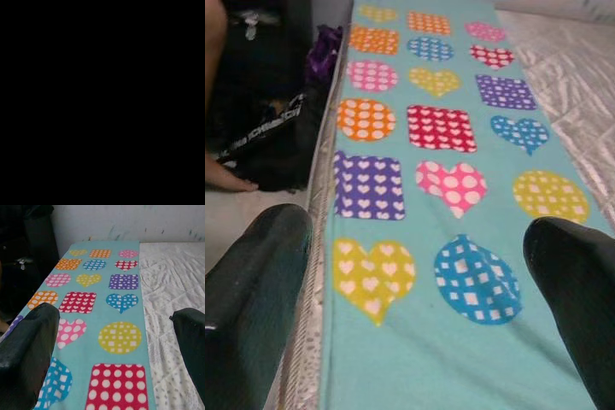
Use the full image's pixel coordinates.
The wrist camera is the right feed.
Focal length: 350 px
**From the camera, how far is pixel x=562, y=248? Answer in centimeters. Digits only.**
8.6

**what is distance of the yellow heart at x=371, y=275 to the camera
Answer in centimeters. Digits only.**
46.5

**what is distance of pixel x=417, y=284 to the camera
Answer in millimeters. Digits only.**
470

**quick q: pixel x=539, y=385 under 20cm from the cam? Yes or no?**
No

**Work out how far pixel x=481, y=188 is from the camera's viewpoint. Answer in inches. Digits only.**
24.5

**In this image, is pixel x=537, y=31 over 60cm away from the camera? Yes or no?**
Yes

